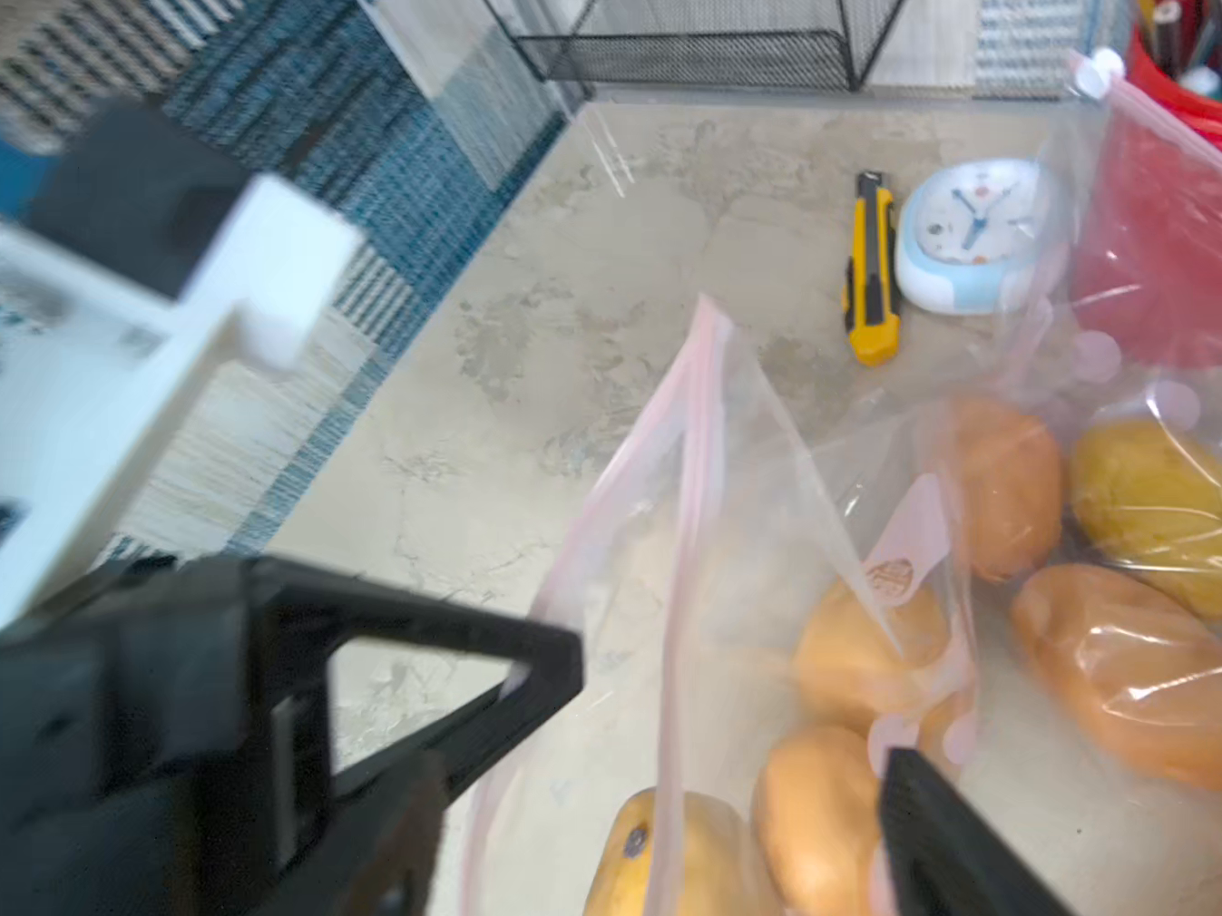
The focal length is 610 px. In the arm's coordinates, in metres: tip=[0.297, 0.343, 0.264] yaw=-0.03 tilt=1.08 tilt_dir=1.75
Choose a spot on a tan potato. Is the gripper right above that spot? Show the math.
Tan potato: pixel (1163, 695)
Going straight down, the gripper lands at: (817, 840)
Error right in the image ≈ 0.125 m
Error up in the image ≈ 0.044 m
Image right, in the arm's axes = (cos(yaw), sin(yaw)) = (cos(-0.03), sin(-0.03)) = (1.000, -0.030)
Image up, in the arm's axes = (-sin(yaw), cos(yaw)) = (0.030, 1.000)
Move = error right × image right + error up × image up = 0.125 × (1.000, -0.030) + 0.044 × (0.030, 1.000) = (0.126, 0.040) m
Target = tip + move = (0.297, 0.343) + (0.126, 0.040) = (0.423, 0.383) m
Distance to move = √(0.126² + 0.040²) = 0.132 m
Lined up (within 0.02 m)? 0.132 ≥ 0.02, so no
